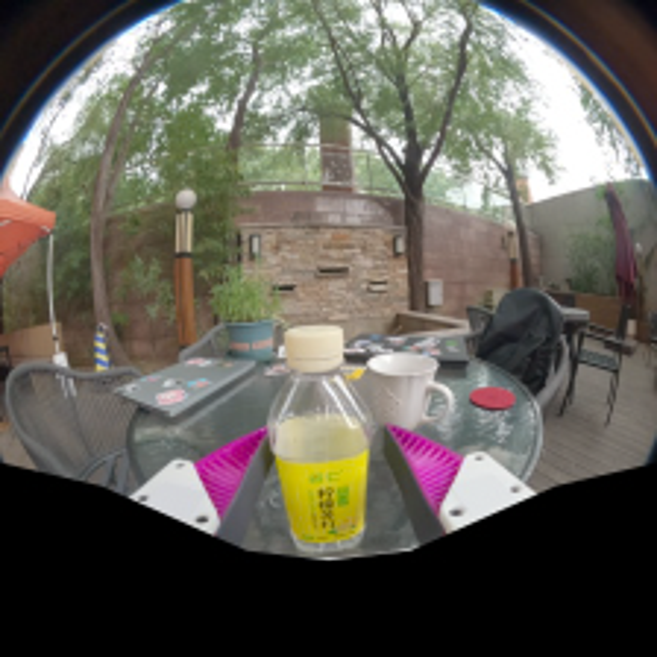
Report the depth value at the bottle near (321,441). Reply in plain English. The z-distance from the camera to the bottle near (321,441) is 10.6 centimetres.
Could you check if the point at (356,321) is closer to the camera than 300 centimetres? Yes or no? No.
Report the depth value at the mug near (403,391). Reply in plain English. Relative to the camera, the mug near (403,391) sits at a depth of 30.7 centimetres.
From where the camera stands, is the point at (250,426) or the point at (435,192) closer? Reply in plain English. Of the point at (250,426) and the point at (435,192), nearest the camera position is the point at (250,426).
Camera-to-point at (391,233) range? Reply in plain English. In this image, the depth of the point at (391,233) is roughly 369.0 centimetres.
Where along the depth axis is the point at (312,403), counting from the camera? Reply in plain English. The point at (312,403) is at a depth of 11.2 centimetres.
